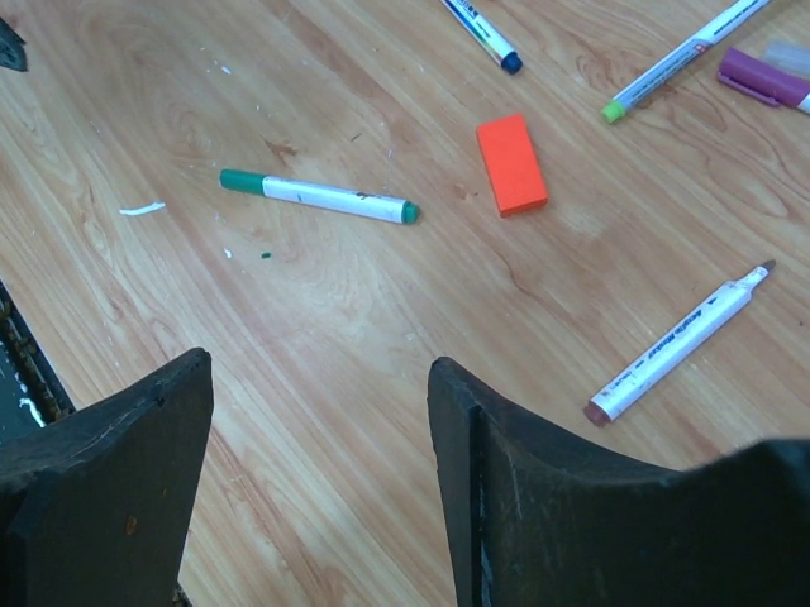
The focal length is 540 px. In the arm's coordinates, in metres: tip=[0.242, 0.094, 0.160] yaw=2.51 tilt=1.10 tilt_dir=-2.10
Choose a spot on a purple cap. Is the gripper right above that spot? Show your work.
Purple cap: pixel (761, 81)
Where the gripper would land: (389, 390)
Gap right in the picture ≈ 0.189 m
Gap up in the picture ≈ 0.145 m
Picture right, in the arm's axes = (cos(yaw), sin(yaw)) = (cos(2.51), sin(2.51)) = (-0.807, 0.590)
Picture up, in the arm's axes = (-sin(yaw), cos(yaw)) = (-0.590, -0.807)
Move = gap right × picture right + gap up × picture up = 0.189 × (-0.807, 0.590) + 0.145 × (-0.590, -0.807) = (-0.238, -0.006) m
Target = tip + move = (0.242, 0.094) + (-0.238, -0.006) = (0.004, 0.088) m
Length of the move = √((-0.238)² + (-0.006)²) = 0.238 m
Lined up (within 0.02 m)? 0.238 ≥ 0.02, so no
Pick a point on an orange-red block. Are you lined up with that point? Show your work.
Orange-red block: pixel (518, 186)
Where the gripper would land: (389, 390)
Gap right in the picture ≈ 0.072 m
Gap up in the picture ≈ 0.102 m
Picture right, in the arm's axes = (cos(yaw), sin(yaw)) = (cos(2.51), sin(2.51)) = (-0.807, 0.590)
Picture up, in the arm's axes = (-sin(yaw), cos(yaw)) = (-0.590, -0.807)
Move = gap right × picture right + gap up × picture up = 0.072 × (-0.807, 0.590) + 0.102 × (-0.590, -0.807) = (-0.118, -0.040) m
Target = tip + move = (0.242, 0.094) + (-0.118, -0.040) = (0.124, 0.054) m
Length of the move = √((-0.118)² + (-0.040)²) = 0.125 m
Lined up (within 0.02 m)? 0.125 ≥ 0.02, so no
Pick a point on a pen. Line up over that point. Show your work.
Pen: pixel (671, 60)
Where the gripper would land: (389, 390)
Gap right in the picture ≈ 0.151 m
Gap up in the picture ≈ 0.163 m
Picture right, in the arm's axes = (cos(yaw), sin(yaw)) = (cos(2.51), sin(2.51)) = (-0.807, 0.590)
Picture up, in the arm's axes = (-sin(yaw), cos(yaw)) = (-0.590, -0.807)
Move = gap right × picture right + gap up × picture up = 0.151 × (-0.807, 0.590) + 0.163 × (-0.590, -0.807) = (-0.218, -0.042) m
Target = tip + move = (0.242, 0.094) + (-0.218, -0.042) = (0.024, 0.052) m
Length of the move = √((-0.218)² + (-0.042)²) = 0.222 m
Lined up before the move (within 0.02 m)? 0.222 ≥ 0.02, so no
